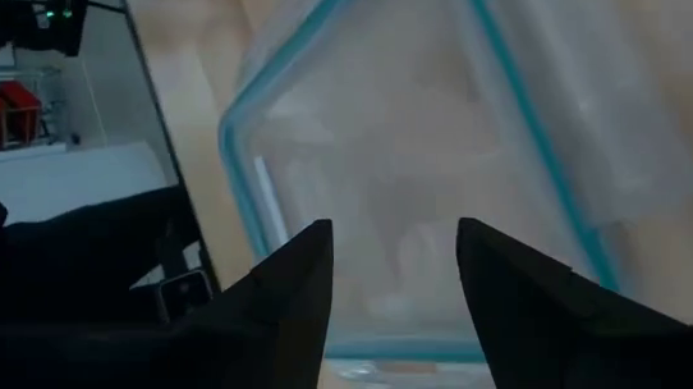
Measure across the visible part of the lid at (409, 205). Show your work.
Real span ≈ 19.4 cm
Edges: (320, 0), (476, 359)
Span in pixels = √((476 - 320)² + (359 - 0)²) = 391 px
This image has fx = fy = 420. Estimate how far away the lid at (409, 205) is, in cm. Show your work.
Depth = focal length · real span / span in pixels = 420 · 19.4 / 391 = 20.8 cm
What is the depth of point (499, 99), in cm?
15.7
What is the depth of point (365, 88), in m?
0.21
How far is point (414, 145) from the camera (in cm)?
19.3
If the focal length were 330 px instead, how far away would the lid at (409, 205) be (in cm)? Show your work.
Depth = focal length · real span / span in pixels = 330 · 19.4 / 391 = 16.4 cm
